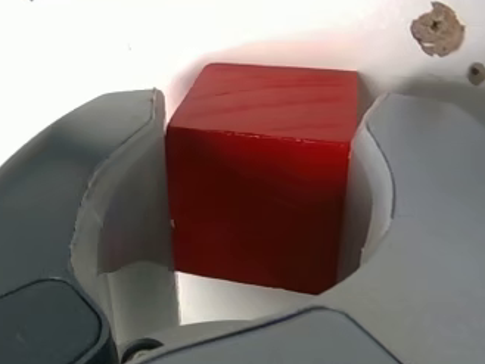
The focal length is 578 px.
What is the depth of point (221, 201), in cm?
12.5
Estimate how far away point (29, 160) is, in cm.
9.8
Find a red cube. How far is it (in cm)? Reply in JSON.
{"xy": [266, 173], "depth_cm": 11.8}
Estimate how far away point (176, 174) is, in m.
0.125
